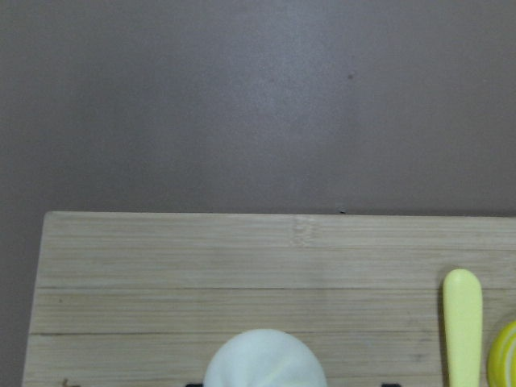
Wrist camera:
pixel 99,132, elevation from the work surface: 0 in
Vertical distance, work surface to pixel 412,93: 0 in
